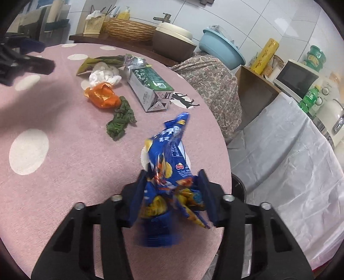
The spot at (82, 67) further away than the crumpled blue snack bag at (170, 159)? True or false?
true
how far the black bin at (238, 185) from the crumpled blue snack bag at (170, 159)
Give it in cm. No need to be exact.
44 centimeters
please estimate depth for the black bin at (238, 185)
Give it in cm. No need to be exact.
44 centimeters
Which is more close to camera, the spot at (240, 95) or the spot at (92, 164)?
the spot at (92, 164)
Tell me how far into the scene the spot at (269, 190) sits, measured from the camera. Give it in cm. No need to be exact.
35 centimeters
